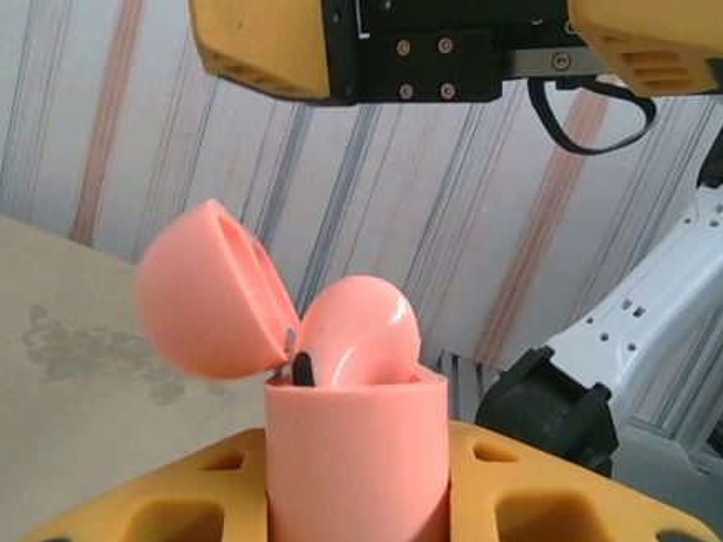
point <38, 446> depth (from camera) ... 44.1 centimetres
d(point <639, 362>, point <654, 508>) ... 39.6 centimetres
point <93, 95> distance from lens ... 75.3 centimetres
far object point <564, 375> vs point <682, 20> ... point <564, 375>
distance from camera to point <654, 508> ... 6.8 centimetres
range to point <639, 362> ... 43.3 centimetres
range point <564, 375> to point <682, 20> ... 35.1 centimetres
